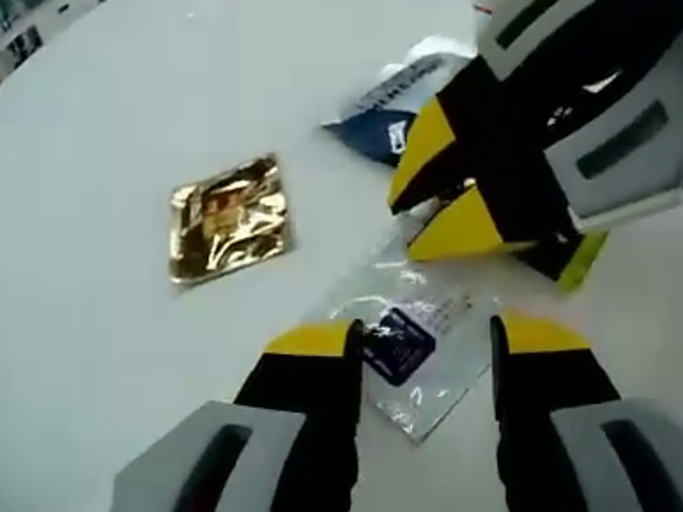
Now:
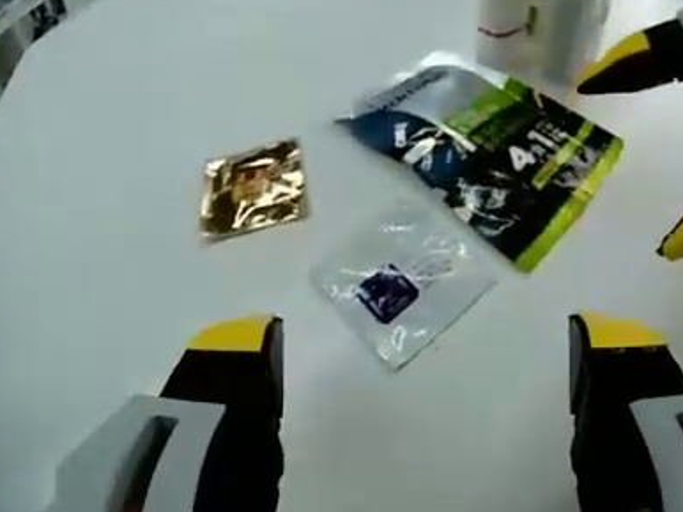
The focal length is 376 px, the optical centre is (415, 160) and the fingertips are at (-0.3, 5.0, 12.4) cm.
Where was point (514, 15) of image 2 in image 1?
out of view
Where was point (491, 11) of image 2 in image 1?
out of view
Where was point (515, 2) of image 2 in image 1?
out of view
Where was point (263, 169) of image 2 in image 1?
[237, 194]
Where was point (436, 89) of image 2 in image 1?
[432, 80]
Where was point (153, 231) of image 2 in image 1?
[121, 277]
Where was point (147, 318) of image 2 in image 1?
[123, 382]
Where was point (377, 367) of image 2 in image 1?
[397, 439]
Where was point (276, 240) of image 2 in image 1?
[259, 281]
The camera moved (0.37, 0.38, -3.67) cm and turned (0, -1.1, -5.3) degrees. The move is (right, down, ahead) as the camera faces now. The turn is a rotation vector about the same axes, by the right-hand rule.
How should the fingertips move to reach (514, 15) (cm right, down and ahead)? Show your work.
In image 1: out of view, so can't triangulate
Depth by eye ~ 24.5 cm
Right of the camera ~ 6.9 cm
Down from the camera ~ -10.3 cm
Offset = (right, down, depth) - fingertips = (6.9, -10.3, 24.5) - (-0.3, 5.0, 12.4) = (7.2, -15.3, 12.1) cm
Would the fingertips close on that exact spot? no
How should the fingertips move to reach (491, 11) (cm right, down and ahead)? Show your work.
In image 1: out of view, so can't triangulate
Depth by eye ~ 24.3 cm
Right of the camera ~ 5.2 cm
Down from the camera ~ -10.3 cm
Offset = (right, down, depth) - fingertips = (5.2, -10.3, 24.3) - (-0.3, 5.0, 12.4) = (5.5, -15.3, 11.9) cm
Would the fingertips close on that exact spot? no
